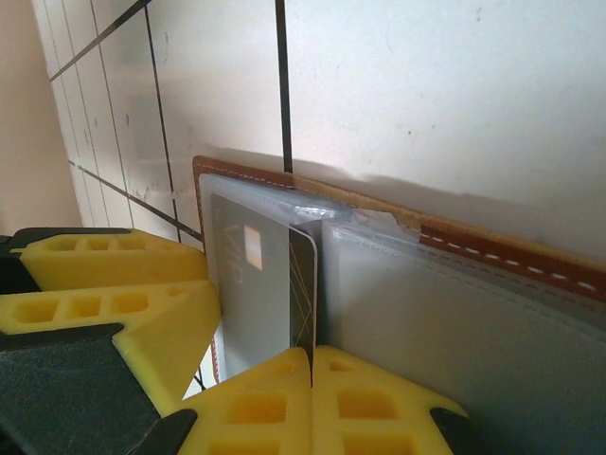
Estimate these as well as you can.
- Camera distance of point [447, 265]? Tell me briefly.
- Approximately 64mm.
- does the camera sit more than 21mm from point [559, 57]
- Yep
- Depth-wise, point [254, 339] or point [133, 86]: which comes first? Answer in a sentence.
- The closer one is point [254, 339].
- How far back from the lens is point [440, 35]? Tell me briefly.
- 60mm or so.
